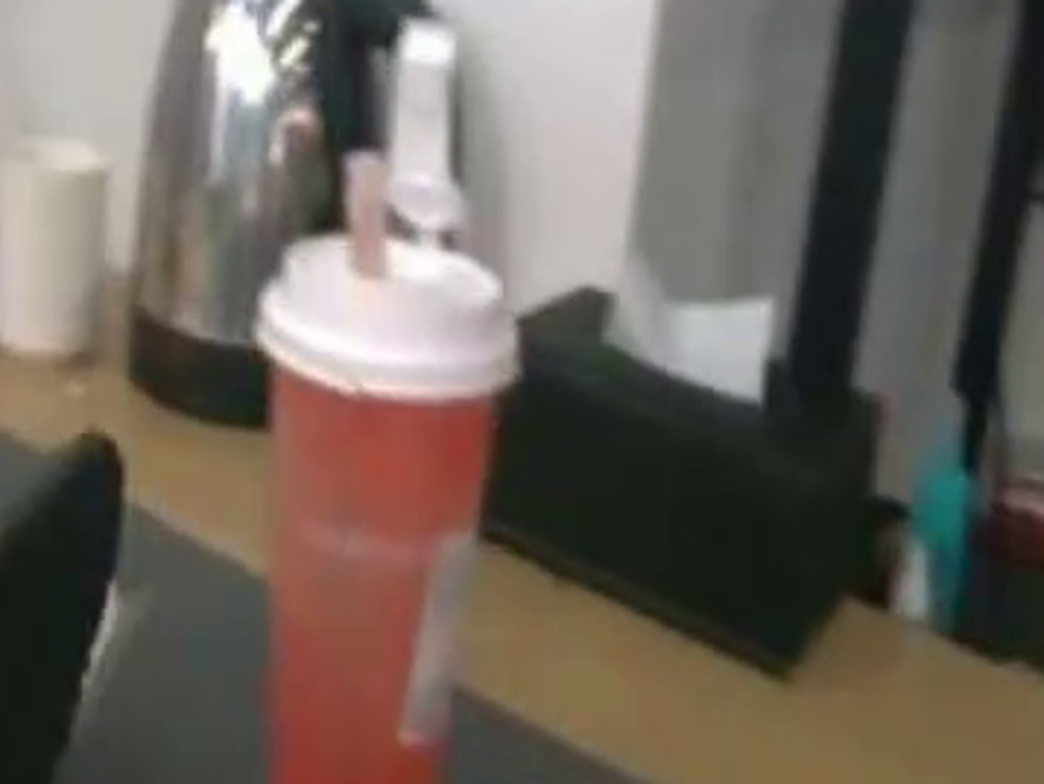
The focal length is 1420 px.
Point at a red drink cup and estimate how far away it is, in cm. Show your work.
Pixel: (393, 364)
Edge pixels: (270, 555), (475, 549)
Apparent size = sqrt((475 - 270)^2 + (555 - 549)^2) = 205 px
Real size ≈ 7.0 cm
Distance from the camera = focal length * real size / apparent size = 1420 * 7.0 / 205 = 48.5 cm
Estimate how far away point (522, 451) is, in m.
0.803
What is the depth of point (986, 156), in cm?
142.0
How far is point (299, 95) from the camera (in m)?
0.856
